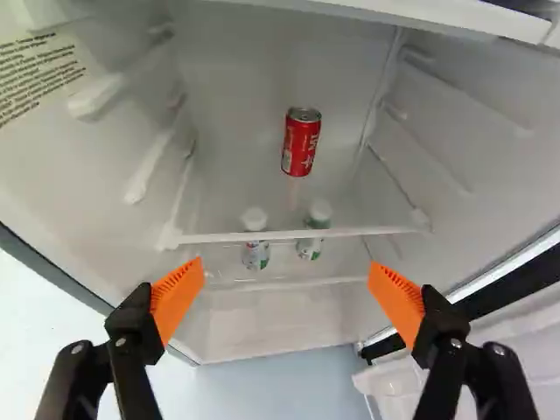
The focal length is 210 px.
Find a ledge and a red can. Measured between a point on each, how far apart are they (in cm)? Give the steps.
Ledge: pixel (421, 13), depth ~ 13.6 cm
Red can: pixel (300, 143), depth ~ 33.6 cm
Difference across the image ~ 7.3 cm
Depth difference = 33.6 - 13.6 = 20.0 cm
Distance = sqrt(difference across the image**2 + depth difference**2) = sqrt(7.3**2 + 20.0**2) = 21.3 cm
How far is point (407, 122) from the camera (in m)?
0.368
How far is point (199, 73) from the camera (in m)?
0.359
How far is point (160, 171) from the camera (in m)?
0.264
